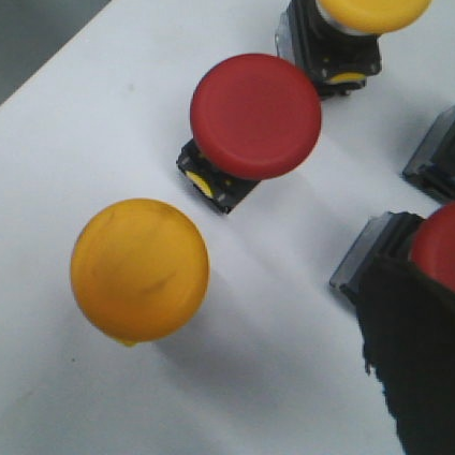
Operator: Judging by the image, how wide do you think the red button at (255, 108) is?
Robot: approximately 1.5 inches
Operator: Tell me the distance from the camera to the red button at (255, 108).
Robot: approximately 6.0 inches
